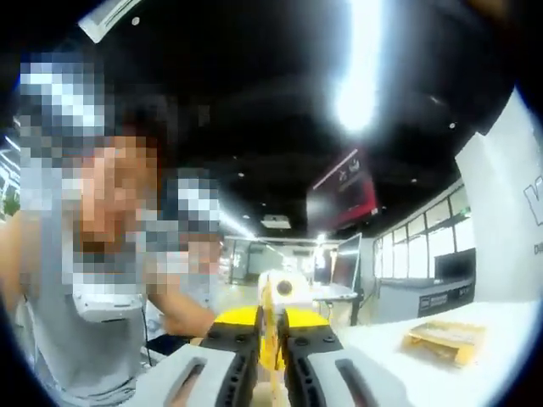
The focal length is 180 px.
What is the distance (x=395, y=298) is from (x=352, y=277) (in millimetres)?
1930

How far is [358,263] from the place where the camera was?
638 millimetres

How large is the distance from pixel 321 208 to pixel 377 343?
2.351 feet

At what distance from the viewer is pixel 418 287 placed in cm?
143.4

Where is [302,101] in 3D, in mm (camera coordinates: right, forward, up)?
(335, 1669, 1352)

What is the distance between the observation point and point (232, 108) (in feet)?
5.954

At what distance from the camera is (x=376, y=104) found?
145.8 cm

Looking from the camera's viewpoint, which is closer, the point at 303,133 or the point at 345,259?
the point at 345,259

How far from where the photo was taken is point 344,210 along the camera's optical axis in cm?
72.2

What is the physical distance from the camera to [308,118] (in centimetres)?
187.7

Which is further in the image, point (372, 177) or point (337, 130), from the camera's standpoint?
point (337, 130)

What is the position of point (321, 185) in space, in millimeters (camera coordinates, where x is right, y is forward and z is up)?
(269, 940, 194)

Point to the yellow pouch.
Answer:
(269, 338)

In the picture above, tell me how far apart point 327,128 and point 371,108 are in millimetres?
637

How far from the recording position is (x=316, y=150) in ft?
7.603

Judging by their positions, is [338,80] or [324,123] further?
[324,123]

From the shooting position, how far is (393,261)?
415.7 centimetres

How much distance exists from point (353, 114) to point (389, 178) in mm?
1632
